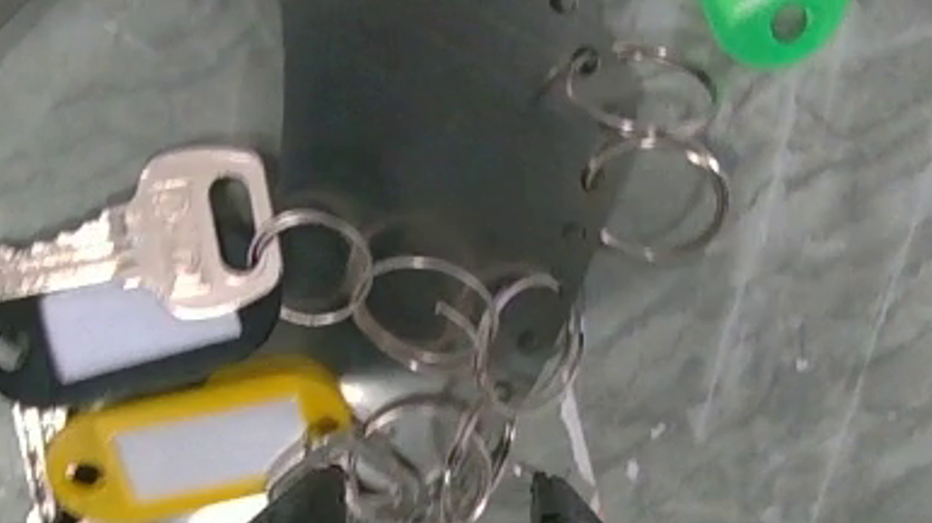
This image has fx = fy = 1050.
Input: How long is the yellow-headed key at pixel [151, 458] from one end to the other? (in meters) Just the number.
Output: 0.049
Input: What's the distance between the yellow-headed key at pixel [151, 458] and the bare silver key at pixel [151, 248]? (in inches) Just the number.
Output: 1.4
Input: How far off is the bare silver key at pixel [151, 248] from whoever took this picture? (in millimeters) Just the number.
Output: 159
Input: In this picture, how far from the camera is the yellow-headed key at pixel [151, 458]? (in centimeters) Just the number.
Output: 16.8
